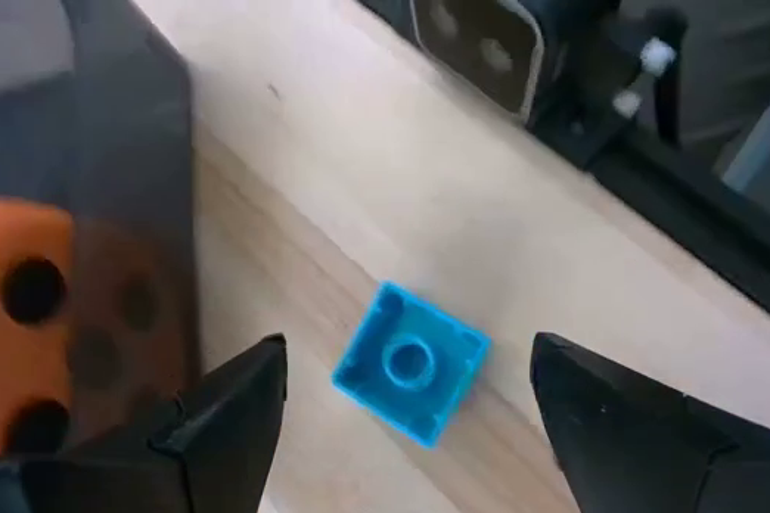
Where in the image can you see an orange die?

<3, 316>

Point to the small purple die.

There isn't a small purple die in this view.

